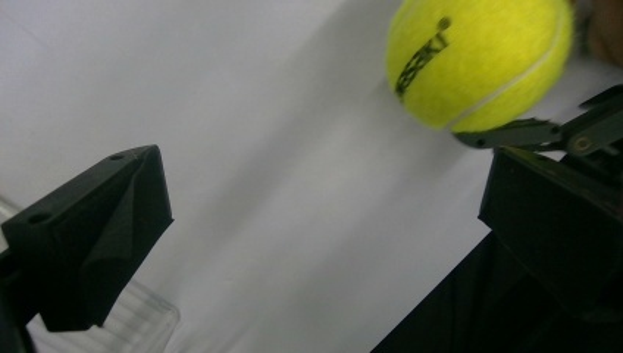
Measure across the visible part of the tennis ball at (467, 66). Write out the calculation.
Real span ≈ 6.5 cm
Endpoints: (387, 66), (563, 66)
Apparent span = 563 - 387 = 176 px
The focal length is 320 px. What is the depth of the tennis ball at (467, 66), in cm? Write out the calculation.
Distance = focal length · real span / apparent span = 320 · 6.5 / 176 = 11.8 cm
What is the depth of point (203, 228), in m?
0.200
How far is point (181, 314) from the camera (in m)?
0.208
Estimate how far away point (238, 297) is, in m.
0.210
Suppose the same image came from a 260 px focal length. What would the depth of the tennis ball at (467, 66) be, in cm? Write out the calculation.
Distance = focal length · real span / apparent span = 260 · 6.5 / 176 = 9.6 cm
